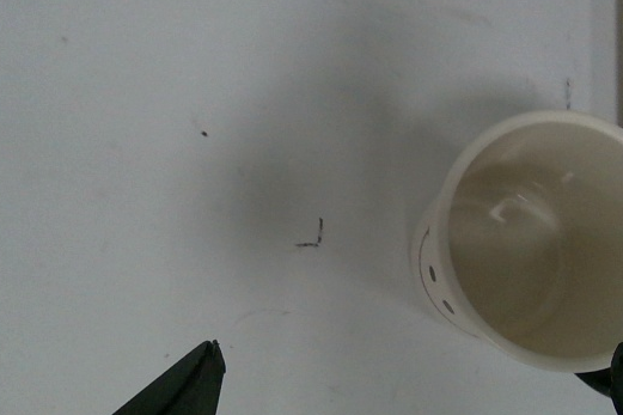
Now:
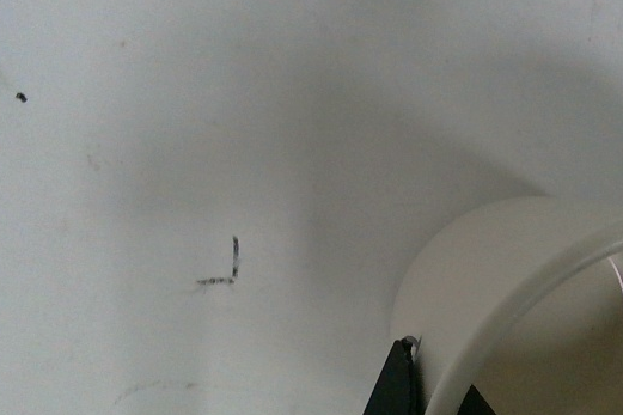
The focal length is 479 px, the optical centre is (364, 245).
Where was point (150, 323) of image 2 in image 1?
[264, 270]
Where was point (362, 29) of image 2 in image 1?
[402, 104]
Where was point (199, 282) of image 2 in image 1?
[297, 245]
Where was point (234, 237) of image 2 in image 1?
[320, 218]
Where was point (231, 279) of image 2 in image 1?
[317, 243]
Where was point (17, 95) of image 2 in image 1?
[202, 133]
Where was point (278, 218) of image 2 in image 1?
[348, 208]
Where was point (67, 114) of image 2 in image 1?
[228, 144]
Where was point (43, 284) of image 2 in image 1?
[201, 242]
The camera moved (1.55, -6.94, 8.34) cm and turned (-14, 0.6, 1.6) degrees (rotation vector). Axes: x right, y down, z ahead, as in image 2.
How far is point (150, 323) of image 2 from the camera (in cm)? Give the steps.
Same point in image 1: (264, 270)
Lens distortion: small
Without the rotation = (264, 270) rotated by (14, -0.6, -1.6) degrees = (256, 155)
Shift in y = 155 − 323 = -168 px
Pixels from centre = 155 − 245 = -90 px
Depth = (focal length × move down − pixels from centre × move ahead) / shift = (479 × (-6.94) − (-90) × 8.34) / (-168) = (-3324.26 − (-750.6)) / (-168) = -2573.66 / (-168) = 15.3 cm
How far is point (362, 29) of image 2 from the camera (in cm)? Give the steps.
Same point in image 1: (402, 104)
Lens distortion: small
Without the rotation = (402, 104) rotated by (14, -0.6, -1.6) degrees = (395, -37)
Shift in y = -37 − 29 = -66 px
Pixels from centre = -37 − 245 = -282 px
Depth = (focal length × move down − pixels from centre × move ahead) / shift = (479 × (-6.94) − (-282) × 8.34) / (-66) = (-3324.26 − (-2351.88)) / (-66) = -972.38 / (-66) = 14.7 cm
